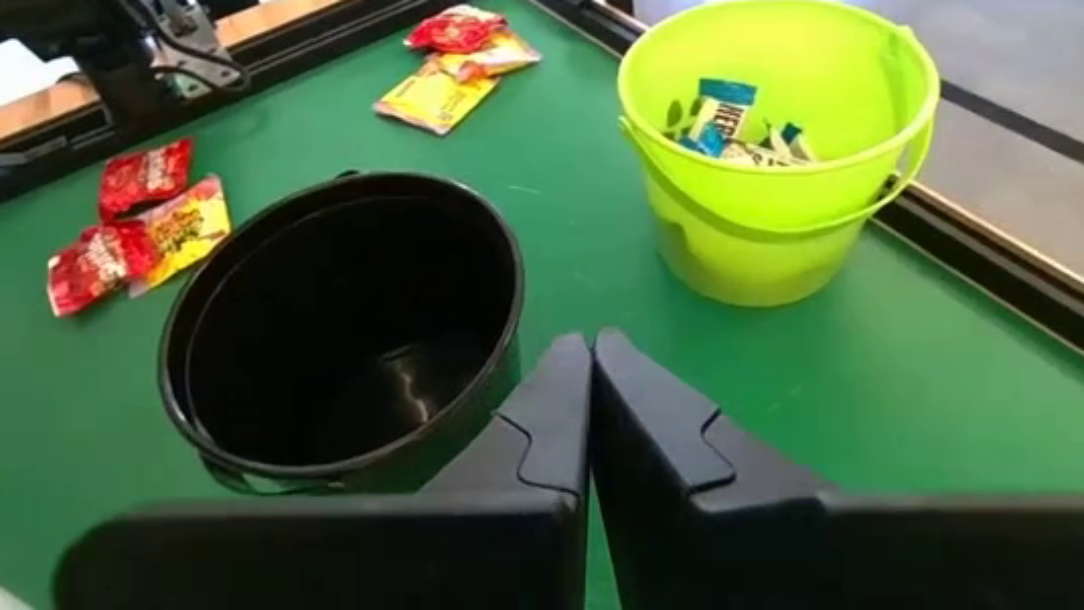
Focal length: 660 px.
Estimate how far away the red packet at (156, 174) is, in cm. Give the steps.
Physical size ~ 7.1 cm
Opposite edges: (99, 193), (190, 163)
Size in the image = sqrt((190 - 99)**2 + (193 - 163)**2) = 96 px
Depth = focal length * physical size / size in the image = 660 * 7.1 / 96 = 48.8 cm
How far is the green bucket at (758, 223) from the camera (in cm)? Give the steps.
Physical size ~ 13.6 cm
Opposite edges: (647, 185), (939, 93)
Size in the image = sqrt((939 - 647)**2 + (185 - 93)**2) = 306 px
Depth = focal length * physical size / size in the image = 660 * 13.6 / 306 = 29.3 cm
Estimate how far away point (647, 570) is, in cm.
7.1
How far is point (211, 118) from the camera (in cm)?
57.8
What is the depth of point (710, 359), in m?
0.350
